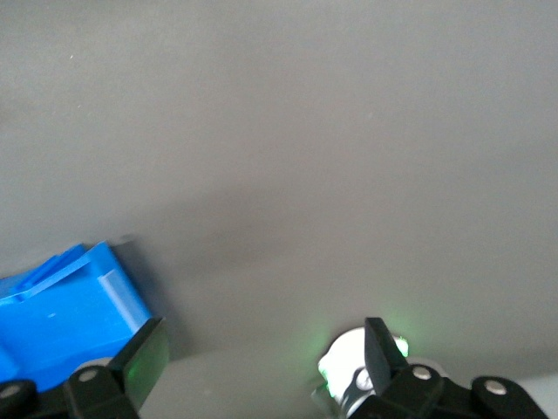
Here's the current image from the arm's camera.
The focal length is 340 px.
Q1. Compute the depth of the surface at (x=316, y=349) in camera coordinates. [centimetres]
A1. 72.9

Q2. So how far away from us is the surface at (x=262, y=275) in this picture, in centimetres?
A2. 65.0

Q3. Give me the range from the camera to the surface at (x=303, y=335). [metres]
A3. 0.712

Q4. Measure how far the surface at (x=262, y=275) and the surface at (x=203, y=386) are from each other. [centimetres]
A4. 33.6

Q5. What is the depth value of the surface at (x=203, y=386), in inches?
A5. 30.4

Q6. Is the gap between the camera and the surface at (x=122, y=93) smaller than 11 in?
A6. no

